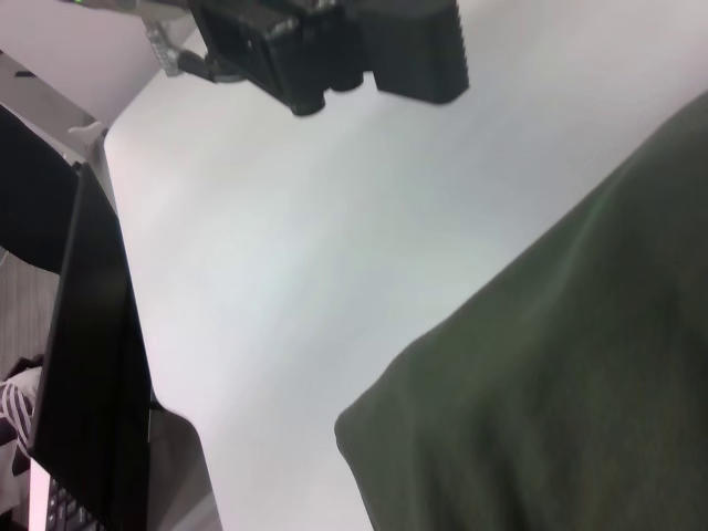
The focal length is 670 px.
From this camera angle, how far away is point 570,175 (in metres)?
0.29

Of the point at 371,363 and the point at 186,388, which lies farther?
the point at 186,388

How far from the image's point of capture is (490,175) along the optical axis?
0.32 metres

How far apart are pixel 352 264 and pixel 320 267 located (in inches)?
0.97

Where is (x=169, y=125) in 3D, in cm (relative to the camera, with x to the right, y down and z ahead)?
(-17.4, -13.1, 61.5)

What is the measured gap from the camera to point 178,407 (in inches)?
15.39

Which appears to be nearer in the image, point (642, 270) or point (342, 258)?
point (642, 270)

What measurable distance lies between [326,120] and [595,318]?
27.3cm

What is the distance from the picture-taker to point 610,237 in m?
0.23

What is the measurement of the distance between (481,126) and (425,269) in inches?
3.25

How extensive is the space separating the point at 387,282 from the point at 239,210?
0.17 metres

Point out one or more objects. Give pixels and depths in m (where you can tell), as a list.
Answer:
- keyboard (66,512)
- shirt (553,365): 0.211 m

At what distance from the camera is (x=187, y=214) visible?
1.659ft

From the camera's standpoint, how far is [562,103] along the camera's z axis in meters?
0.31

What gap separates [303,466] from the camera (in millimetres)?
308

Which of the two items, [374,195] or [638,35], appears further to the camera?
[374,195]

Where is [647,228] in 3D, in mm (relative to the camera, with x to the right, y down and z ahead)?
(96, -14, 225)

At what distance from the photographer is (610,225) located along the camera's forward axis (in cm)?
23.1
